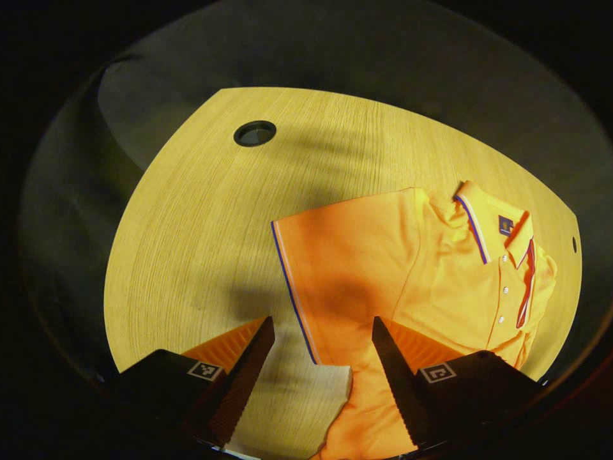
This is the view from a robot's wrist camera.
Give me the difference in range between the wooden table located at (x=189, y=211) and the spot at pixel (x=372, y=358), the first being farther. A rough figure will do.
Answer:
About 5 cm
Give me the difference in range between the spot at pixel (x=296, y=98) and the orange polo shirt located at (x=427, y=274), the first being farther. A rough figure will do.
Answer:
About 10 cm
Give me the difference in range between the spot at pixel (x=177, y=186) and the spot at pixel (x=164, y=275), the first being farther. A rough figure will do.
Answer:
About 4 cm
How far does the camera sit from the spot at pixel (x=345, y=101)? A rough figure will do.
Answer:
About 26 cm
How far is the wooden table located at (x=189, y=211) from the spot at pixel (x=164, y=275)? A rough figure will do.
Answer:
About 8 cm
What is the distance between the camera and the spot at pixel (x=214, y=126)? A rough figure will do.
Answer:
About 24 cm
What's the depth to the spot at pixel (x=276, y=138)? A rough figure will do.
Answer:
About 23 cm
